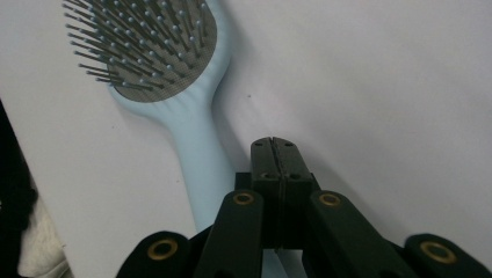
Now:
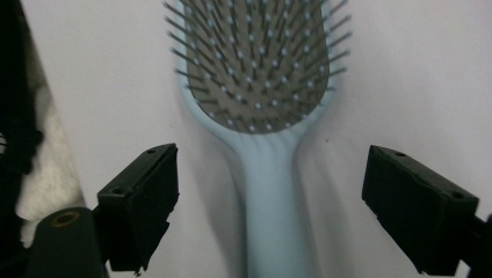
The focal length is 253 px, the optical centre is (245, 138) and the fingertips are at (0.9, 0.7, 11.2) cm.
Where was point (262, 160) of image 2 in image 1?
[178, 115]
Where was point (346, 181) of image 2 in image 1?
[275, 122]
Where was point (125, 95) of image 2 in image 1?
[73, 115]
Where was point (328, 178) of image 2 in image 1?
[258, 126]
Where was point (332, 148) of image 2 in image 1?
[256, 100]
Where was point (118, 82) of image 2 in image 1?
[67, 107]
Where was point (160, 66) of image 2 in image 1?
[96, 85]
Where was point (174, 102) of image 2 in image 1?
[114, 107]
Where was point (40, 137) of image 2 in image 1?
[33, 195]
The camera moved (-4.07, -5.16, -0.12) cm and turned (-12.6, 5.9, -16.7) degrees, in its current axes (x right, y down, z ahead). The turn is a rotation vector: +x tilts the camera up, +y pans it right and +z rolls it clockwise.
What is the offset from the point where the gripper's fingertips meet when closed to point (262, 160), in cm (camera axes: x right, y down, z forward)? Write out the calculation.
Same point in image 1: (178, 115)
Lens distortion: small
Without the rotation = (178, 115) rotated by (12.6, -5.9, 16.7) degrees = (164, 31)
Shift in y = 31 - 160 = -129 px
Pixels from centre = 31 - 138 = -107 px
Depth = (focal length * move down - pixels from centre * move ahead) / shift = (253 * (-5.16) - (-107) * (-0.12)) / (-129) = (-1305.48 - 12.84) / (-129) = -1318.32 / (-129) = 10.2 cm
Right of the camera = (x - centre x) * depth / focal length = (262 - 245) * 10.2 / 253 = 0.7 cm
Down from the camera = (y - centre y) * depth / focal length = (160 - 138) * 10.2 / 253 = 0.9 cm
From the fingertips = (right, down, depth) - fingertips = (0.7, 0.9, 10.2) - (0.9, 0.7, 11.2) = (-0.2, 0.2, -1.0) cm
Would closing now pinch that exact spot? yes
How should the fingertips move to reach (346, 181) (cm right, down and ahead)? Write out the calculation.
Same point in image 1: (275, 122)
Lens distortion: small
Without the rotation = (275, 122) rotated by (12.6, -5.9, 16.7) degrees = (261, 71)
Shift in y = 71 - 181 = -110 px
Pixels from centre = 71 - 138 = -67 px
Depth = (focal length * move down - pixels from centre * move ahead) / shift = (253 * (-5.16) - (-67) * (-0.12)) / (-110) = (-1305.48 - 8.04) / (-110) = -1313.52 / (-110) = 11.9 cm
Right of the camera = (x - centre x) * depth / focal length = (346 - 245) * 11.9 / 253 = 4.8 cm
Down from the camera = (y - centre y) * depth / focal length = (181 - 138) * 11.9 / 253 = 2.0 cm
From the fingertips = (right, down, depth) - fingertips = (4.8, 2.0, 11.9) - (0.9, 0.7, 11.2) = (3.9, 1.3, 0.7) cm
Would closing now pinch that exact spot? maybe
